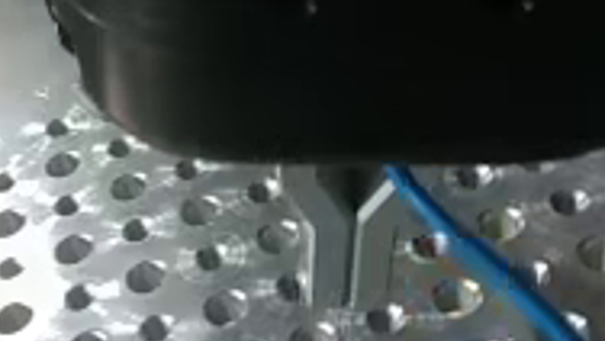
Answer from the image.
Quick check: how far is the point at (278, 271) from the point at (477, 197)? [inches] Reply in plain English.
The distance is about 1.7 inches.
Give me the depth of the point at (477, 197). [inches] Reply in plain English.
7.9 inches, roughly.
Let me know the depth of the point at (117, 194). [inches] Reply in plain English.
The camera is 8.6 inches from the point at (117, 194).
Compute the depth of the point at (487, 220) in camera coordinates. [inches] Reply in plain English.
It's 7.7 inches away.
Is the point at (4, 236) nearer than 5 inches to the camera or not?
No.
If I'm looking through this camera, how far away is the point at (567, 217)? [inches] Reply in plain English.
Roughly 7.6 inches from the viewpoint.
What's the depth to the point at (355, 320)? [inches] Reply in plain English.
Approximately 7.2 inches.
